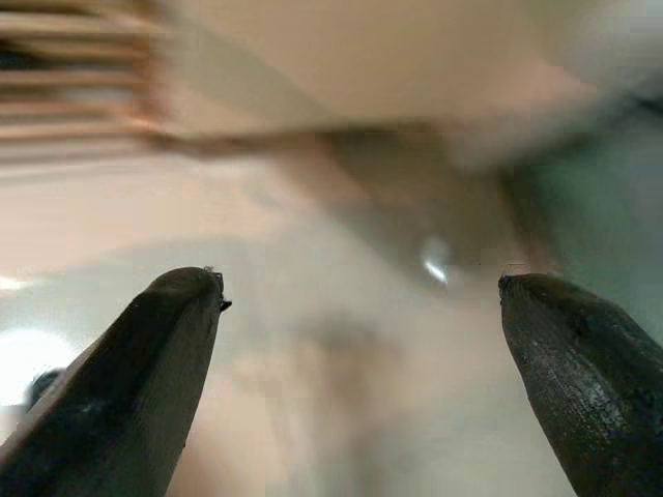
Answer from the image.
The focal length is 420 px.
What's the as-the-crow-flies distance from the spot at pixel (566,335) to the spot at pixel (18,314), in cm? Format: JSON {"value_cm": 68.2}
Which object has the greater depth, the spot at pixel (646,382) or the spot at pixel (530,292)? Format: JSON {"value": "spot at pixel (530,292)"}
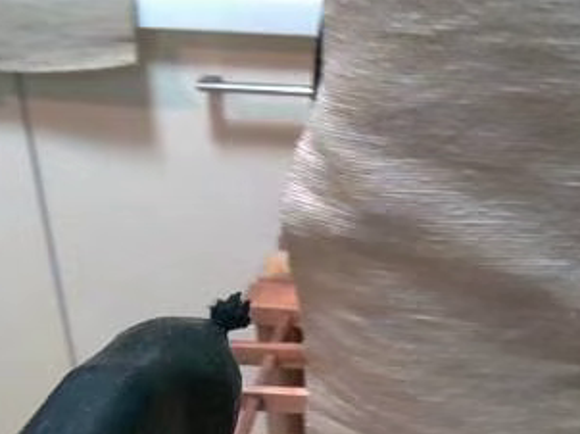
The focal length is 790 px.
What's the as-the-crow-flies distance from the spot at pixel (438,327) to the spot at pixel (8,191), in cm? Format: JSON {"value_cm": 70.6}
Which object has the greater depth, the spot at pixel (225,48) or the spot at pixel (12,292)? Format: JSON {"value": "spot at pixel (12,292)"}
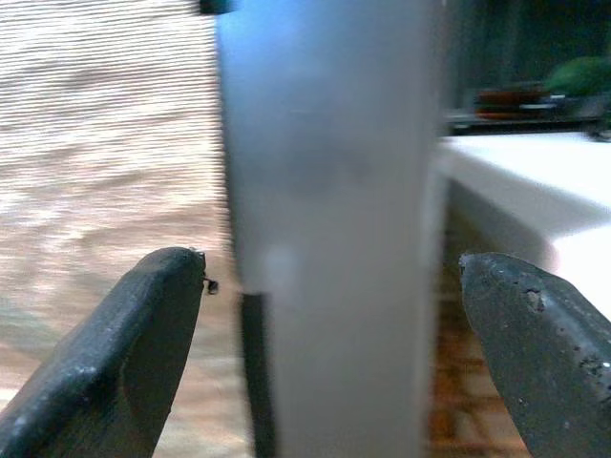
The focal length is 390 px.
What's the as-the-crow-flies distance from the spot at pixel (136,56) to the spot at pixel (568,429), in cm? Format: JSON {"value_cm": 16.8}
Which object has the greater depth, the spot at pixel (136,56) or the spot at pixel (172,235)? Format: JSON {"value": "spot at pixel (172,235)"}
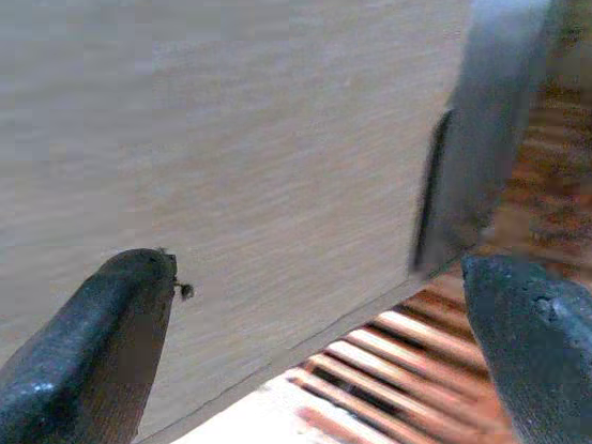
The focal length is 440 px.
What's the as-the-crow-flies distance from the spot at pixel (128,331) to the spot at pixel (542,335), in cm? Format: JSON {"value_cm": 6.8}
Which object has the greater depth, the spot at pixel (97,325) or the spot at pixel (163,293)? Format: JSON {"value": "spot at pixel (163,293)"}
